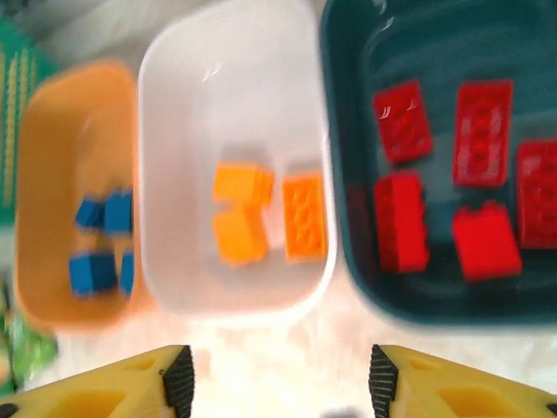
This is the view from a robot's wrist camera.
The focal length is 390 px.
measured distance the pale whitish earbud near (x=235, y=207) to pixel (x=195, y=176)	Pale whitish earbud not visible.
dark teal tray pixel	(x=427, y=39)
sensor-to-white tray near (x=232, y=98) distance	365mm.
